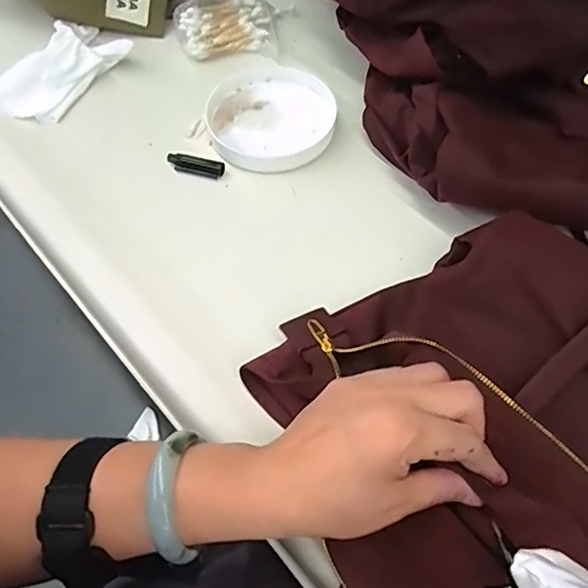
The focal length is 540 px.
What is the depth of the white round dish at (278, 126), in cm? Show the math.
Opposite edges: (204, 119), (336, 119)
Real size: about 11.9 cm
Apparent size = 336 - 204 = 132 px
Distance = focal length * real size / apparent size = 540 * 11.9 / 132 = 48.7 cm
